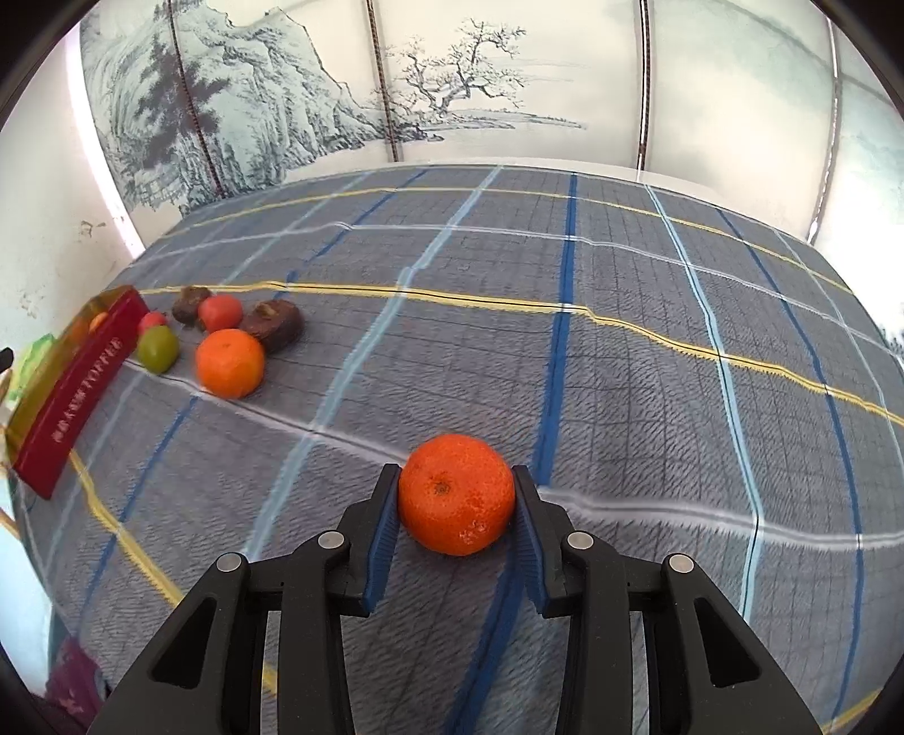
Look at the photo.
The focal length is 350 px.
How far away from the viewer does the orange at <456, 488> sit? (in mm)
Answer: 99 mm.
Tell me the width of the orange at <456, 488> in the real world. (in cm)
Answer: 3.6 cm.
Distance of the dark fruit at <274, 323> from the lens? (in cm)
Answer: 18.6 cm.
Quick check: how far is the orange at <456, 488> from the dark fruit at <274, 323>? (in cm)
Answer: 15.4 cm.
